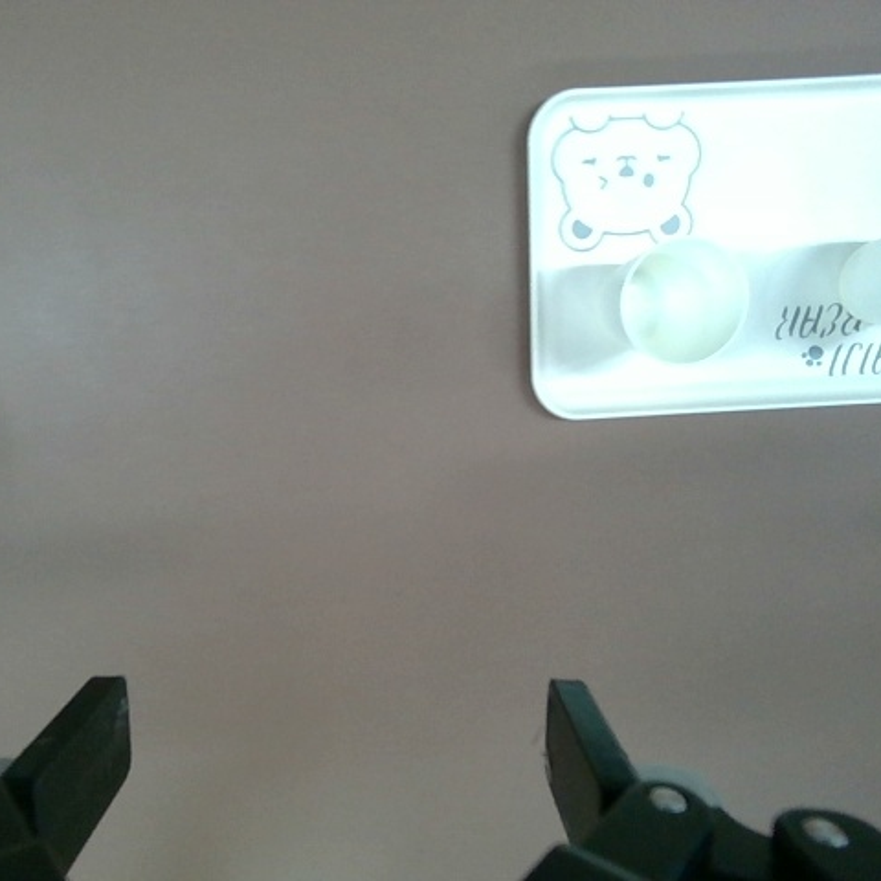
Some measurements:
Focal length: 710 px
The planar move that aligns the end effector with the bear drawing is 0.18 m right and 0.22 m up.
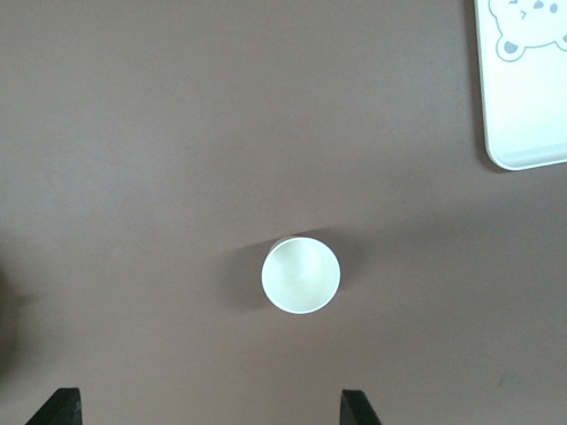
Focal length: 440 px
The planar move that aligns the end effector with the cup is 0.08 m right and 0.01 m up.
